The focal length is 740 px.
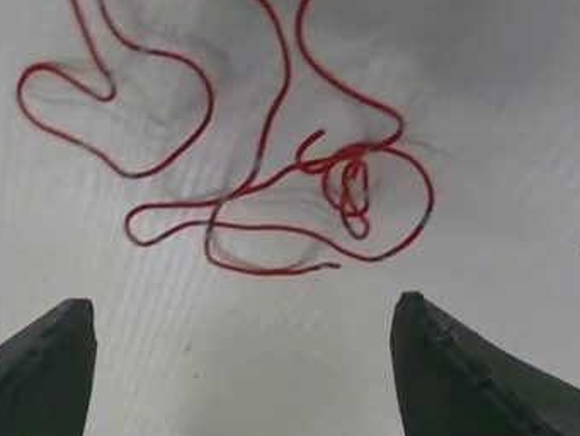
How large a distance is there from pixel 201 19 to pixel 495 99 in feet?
0.219

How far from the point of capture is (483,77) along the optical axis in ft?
0.527

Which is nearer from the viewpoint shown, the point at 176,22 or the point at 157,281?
the point at 176,22

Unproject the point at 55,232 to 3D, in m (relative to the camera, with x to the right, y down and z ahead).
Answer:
(-0.068, 0.004, 0.208)

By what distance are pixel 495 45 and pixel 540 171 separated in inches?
1.36

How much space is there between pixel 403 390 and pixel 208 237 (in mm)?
81

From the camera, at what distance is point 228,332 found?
0.226 metres

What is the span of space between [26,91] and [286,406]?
133 millimetres

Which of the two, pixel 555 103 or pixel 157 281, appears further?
pixel 157 281

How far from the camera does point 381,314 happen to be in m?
0.212

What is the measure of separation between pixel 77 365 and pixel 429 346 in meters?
0.063

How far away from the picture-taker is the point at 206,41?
0.163m

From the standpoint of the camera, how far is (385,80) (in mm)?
164

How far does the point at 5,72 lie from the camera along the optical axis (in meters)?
0.175

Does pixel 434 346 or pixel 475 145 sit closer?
pixel 434 346

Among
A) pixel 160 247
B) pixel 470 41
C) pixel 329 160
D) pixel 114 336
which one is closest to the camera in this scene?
pixel 470 41

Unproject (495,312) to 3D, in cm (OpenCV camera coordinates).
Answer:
(5.6, 2.6, 20.6)

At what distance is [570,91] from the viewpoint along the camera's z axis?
160 mm

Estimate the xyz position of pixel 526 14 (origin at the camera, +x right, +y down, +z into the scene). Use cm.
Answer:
(4.7, -4.1, 15.1)

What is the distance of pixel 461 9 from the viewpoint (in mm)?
152

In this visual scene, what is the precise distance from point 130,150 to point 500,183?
0.092 metres

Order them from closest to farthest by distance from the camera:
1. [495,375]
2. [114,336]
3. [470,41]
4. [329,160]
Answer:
[495,375], [470,41], [329,160], [114,336]

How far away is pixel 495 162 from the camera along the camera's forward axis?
174mm
